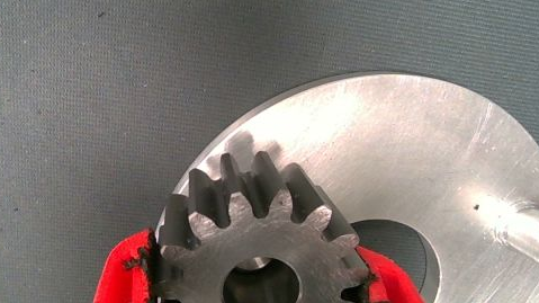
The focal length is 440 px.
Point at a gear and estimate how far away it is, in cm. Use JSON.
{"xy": [258, 270], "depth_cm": 9.8}
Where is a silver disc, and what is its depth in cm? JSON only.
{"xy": [418, 152], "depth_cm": 12.3}
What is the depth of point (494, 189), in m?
0.129
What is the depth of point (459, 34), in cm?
12.3
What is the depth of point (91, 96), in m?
0.117
